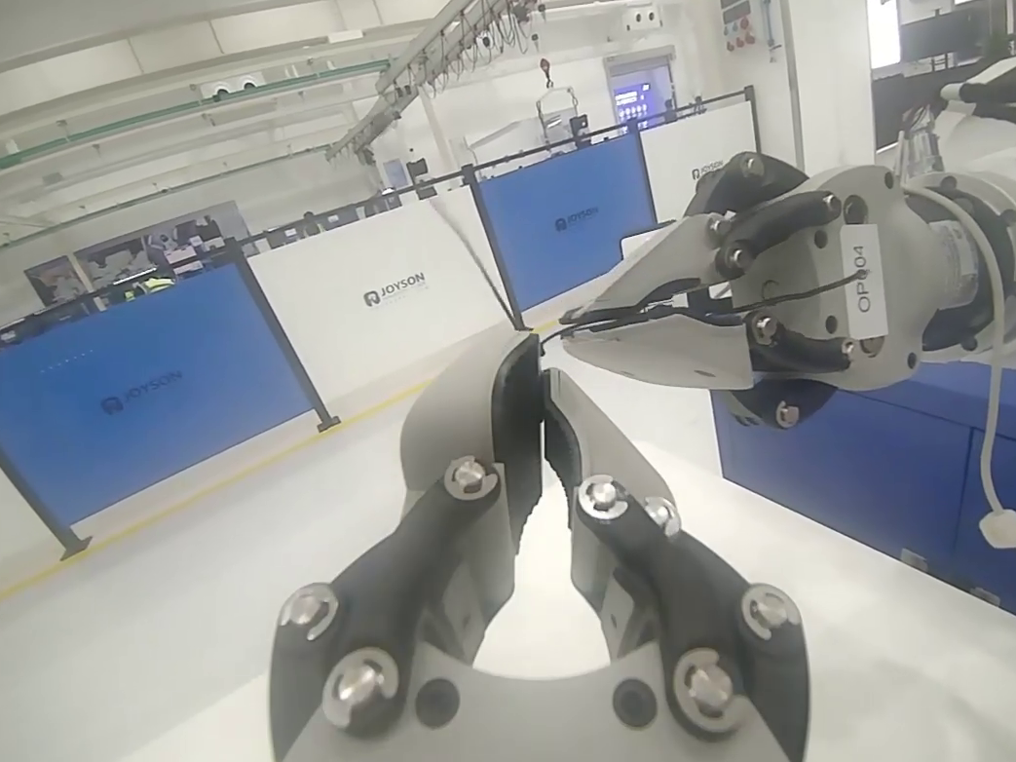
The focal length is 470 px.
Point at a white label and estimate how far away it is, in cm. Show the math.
Pixel: (863, 269)
Opposite edges: (859, 224), (868, 339)
Apparent size = √((868 − 859)² + (339 − 224)²) = 115 px
Real size ≈ 4.4 cm
Depth = focal length × real size ÷ apparent size = 470 × 4.4 ÷ 115 = 18.0 cm
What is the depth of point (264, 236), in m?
2.48
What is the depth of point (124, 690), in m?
1.44
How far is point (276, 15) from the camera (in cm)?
479.3
